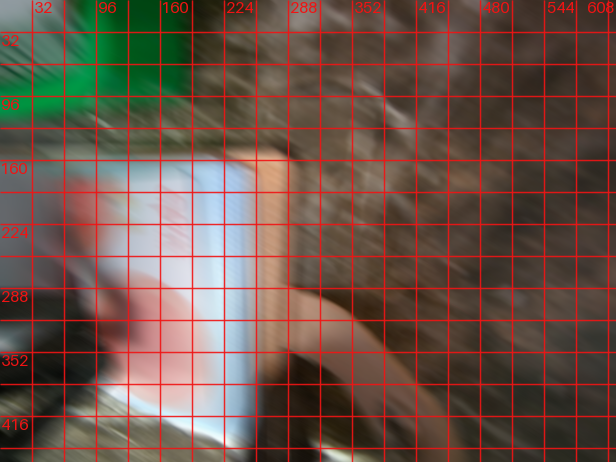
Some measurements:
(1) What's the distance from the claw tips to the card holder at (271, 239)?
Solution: 5.2 cm
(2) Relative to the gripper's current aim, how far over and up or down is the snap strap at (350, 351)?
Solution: 2.2 cm to the right and 2.3 cm up
